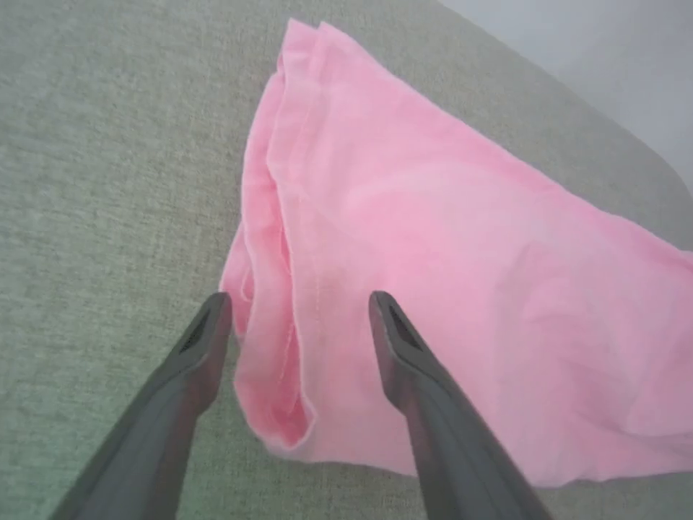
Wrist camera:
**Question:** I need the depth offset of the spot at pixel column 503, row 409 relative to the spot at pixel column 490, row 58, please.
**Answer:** approx. -131 mm

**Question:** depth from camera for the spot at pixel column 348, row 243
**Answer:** approx. 139 mm

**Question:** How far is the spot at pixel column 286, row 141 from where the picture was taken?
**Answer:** approx. 135 mm

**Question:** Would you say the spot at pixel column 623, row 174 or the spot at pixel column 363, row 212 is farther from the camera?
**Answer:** the spot at pixel column 623, row 174

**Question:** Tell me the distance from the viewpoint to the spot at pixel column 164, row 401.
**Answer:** approx. 64 mm

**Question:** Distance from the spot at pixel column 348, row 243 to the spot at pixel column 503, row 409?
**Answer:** approx. 95 mm

